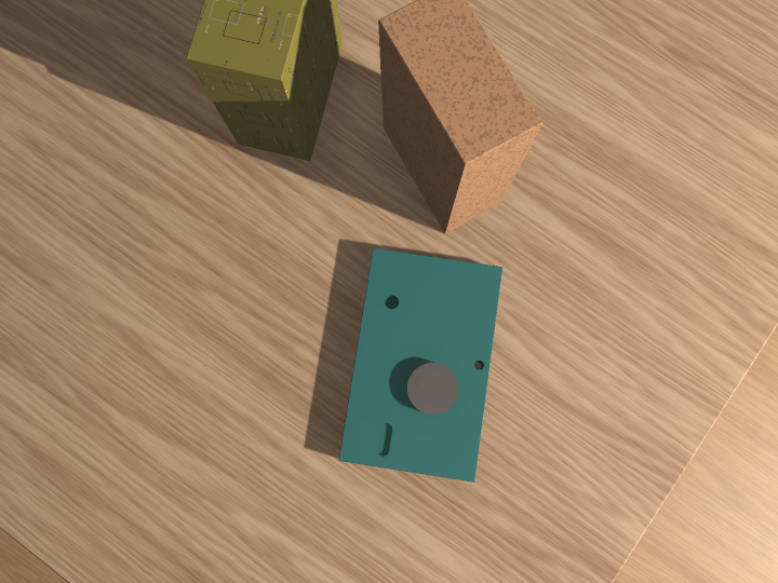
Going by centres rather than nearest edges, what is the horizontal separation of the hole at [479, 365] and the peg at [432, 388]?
5 cm
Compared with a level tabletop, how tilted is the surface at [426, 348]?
0 degrees
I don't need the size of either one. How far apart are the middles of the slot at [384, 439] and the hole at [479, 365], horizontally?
11 cm
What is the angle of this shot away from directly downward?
9 degrees
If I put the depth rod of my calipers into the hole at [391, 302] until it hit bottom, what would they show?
1 cm
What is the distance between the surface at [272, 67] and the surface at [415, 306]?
24 cm
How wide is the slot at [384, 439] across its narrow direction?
1 cm
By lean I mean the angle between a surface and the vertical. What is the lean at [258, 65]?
90 degrees
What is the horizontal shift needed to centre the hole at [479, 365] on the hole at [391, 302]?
10 cm
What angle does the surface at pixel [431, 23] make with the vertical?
90 degrees
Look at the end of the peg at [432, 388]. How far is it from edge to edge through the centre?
4 cm
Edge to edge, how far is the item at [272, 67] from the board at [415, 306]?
11 cm
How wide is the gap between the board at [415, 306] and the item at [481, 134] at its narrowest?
3 cm
